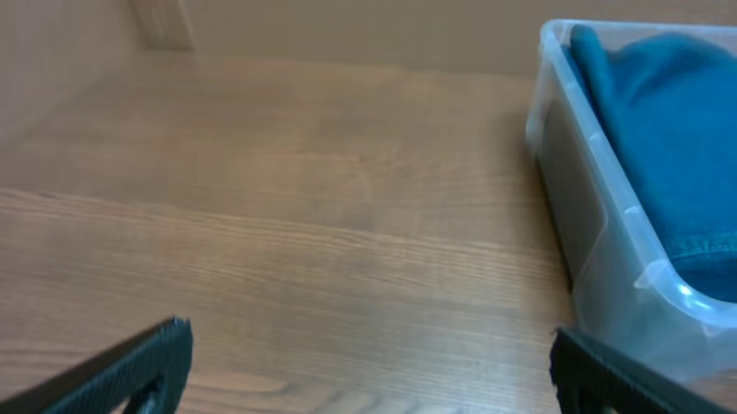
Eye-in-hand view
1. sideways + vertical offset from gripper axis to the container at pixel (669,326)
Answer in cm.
right by 18 centimeters, down by 9 centimeters
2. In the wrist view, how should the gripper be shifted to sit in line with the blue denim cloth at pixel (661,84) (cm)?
right by 29 centimeters, up by 2 centimeters
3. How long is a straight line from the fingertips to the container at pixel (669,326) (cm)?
around 22 centimeters
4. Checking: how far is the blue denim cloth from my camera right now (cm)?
around 37 centimeters
